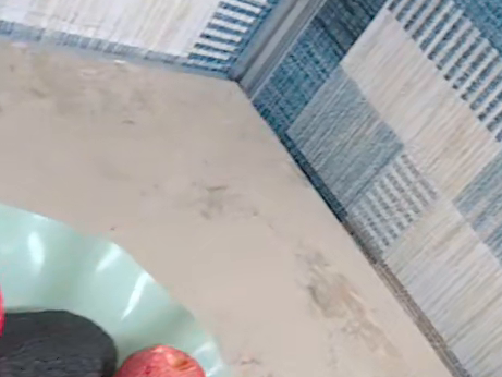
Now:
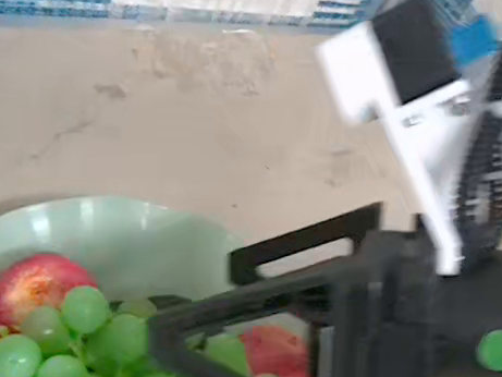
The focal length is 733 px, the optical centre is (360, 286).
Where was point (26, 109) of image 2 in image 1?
out of view
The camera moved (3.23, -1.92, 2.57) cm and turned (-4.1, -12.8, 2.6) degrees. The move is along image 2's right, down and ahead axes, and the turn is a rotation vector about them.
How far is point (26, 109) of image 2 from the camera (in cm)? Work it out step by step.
In image 1: out of view, so can't triangulate
Estimated depth ≈ 50.7 cm
